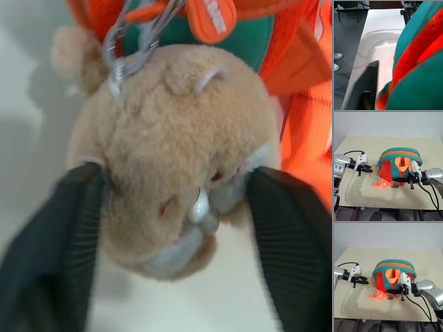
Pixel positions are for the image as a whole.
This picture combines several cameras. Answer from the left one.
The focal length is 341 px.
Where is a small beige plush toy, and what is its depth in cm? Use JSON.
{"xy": [174, 169], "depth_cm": 9.0}
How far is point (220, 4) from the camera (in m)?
0.092
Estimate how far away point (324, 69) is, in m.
0.147
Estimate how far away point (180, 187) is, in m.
0.092
